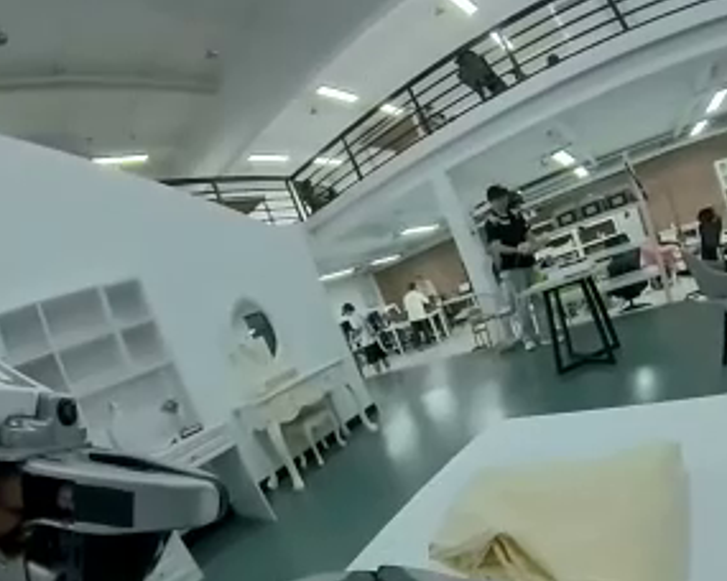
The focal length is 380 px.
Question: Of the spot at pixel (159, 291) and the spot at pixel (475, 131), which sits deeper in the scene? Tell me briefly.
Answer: It would be the spot at pixel (475, 131).

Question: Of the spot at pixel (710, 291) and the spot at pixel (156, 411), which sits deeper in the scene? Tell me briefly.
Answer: It would be the spot at pixel (156, 411).

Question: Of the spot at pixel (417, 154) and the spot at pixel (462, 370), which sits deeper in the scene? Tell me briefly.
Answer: It would be the spot at pixel (417, 154).

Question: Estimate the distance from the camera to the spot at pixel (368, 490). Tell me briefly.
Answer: I'd estimate 223 centimetres.

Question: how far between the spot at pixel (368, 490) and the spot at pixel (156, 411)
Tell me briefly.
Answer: The distance is about 152 centimetres.

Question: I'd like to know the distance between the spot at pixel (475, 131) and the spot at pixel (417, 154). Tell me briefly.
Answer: roughly 82 centimetres

